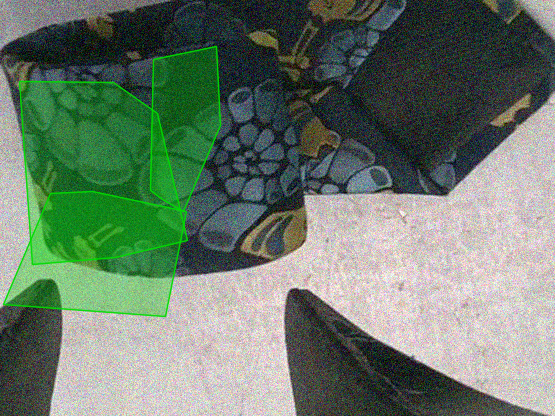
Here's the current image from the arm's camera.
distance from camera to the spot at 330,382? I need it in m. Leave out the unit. 0.10
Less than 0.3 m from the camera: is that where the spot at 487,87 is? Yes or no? Yes.
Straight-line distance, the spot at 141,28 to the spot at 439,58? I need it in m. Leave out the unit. 0.10
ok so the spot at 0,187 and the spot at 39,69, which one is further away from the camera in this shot spot at 0,187
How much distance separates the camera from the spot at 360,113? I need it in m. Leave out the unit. 0.22
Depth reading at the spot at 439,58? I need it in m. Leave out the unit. 0.21
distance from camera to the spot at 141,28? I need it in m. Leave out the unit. 0.21
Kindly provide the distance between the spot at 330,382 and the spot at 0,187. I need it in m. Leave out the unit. 0.18
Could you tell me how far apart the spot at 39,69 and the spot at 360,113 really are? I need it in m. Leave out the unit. 0.11
